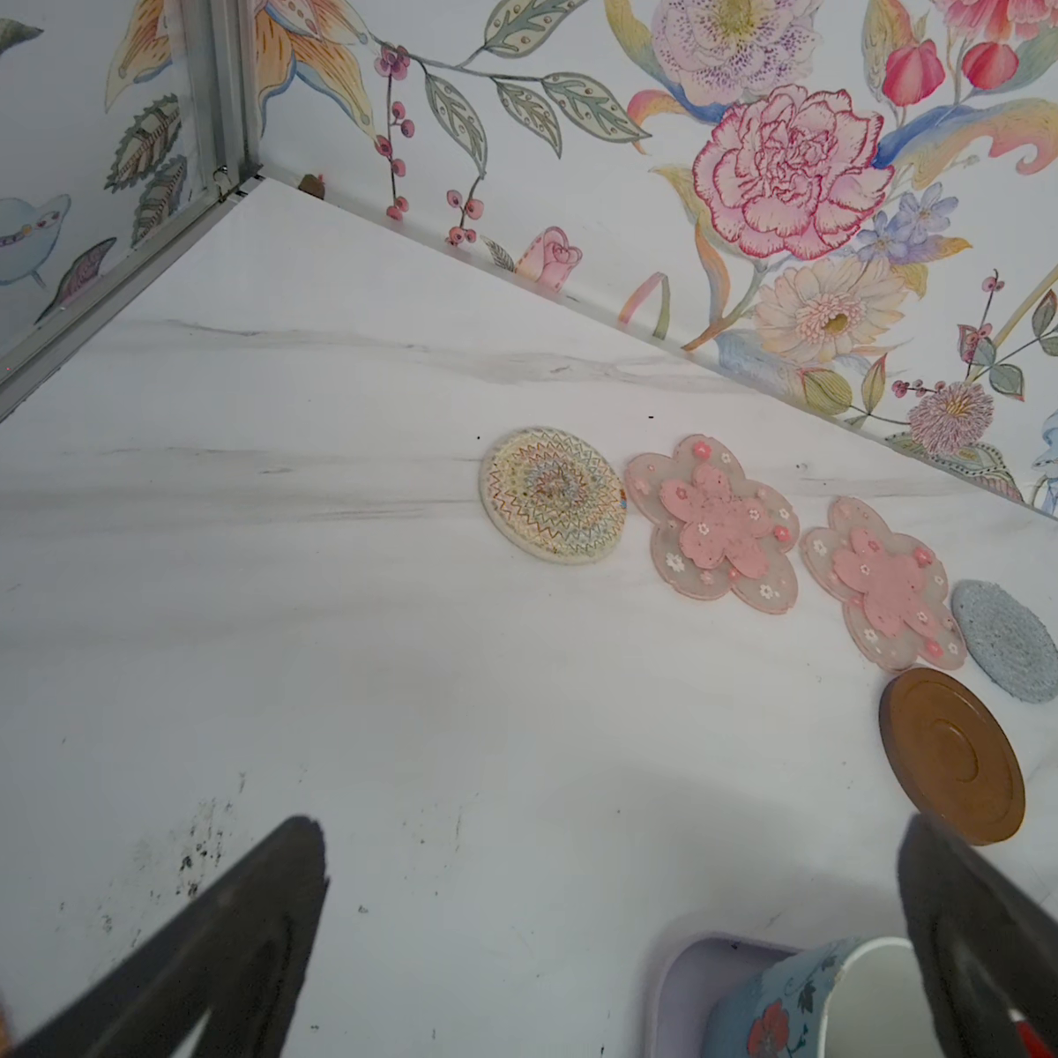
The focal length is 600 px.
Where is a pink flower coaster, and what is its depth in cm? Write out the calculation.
Pixel: (723, 538)
Edges: (685, 439), (751, 604)
Span in the image = √((751 - 685)² + (604 - 439)²) = 178 px
Actual span ≈ 14.0 cm
Depth = focal length × actual span / span in the image = 600 × 14.0 / 178 = 47.2 cm
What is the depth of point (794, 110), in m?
0.466
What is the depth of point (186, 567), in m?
0.295
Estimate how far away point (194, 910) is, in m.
0.072
